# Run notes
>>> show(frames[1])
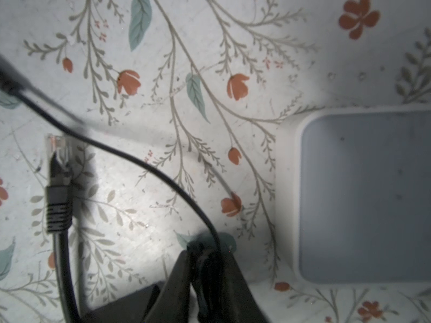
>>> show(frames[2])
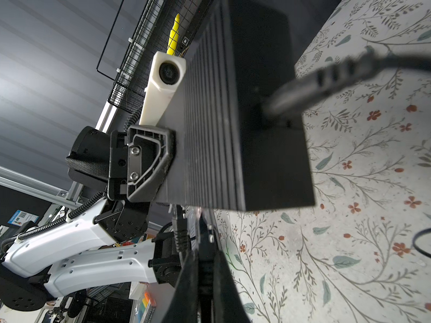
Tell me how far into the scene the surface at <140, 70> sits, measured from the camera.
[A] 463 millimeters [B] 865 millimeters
A
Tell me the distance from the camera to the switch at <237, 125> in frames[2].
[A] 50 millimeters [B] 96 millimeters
A
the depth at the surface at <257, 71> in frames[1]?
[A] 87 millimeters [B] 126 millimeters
A
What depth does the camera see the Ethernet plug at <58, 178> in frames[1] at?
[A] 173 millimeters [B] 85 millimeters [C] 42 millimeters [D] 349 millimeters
B
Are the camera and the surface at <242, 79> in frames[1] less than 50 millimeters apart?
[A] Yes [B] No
B
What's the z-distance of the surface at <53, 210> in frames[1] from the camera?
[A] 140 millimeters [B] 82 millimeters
B
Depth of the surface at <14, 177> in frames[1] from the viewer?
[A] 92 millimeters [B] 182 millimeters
A
